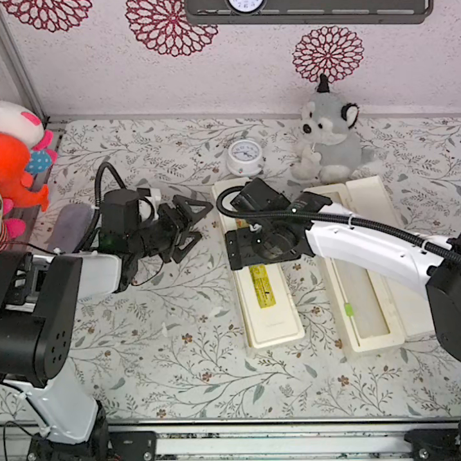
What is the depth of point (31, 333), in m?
0.48
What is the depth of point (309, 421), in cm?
80.6
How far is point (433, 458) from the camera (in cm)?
75.1
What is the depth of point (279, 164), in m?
1.15
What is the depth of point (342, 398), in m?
0.81
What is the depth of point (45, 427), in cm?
60.6
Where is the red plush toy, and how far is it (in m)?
(1, 158), 0.890 m
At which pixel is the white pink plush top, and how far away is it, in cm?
(14, 119), 96.5 cm
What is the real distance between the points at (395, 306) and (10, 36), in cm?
98.5
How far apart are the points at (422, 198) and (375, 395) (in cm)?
45.0
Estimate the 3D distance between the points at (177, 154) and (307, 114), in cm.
35.0
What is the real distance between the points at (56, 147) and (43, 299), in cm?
77.1
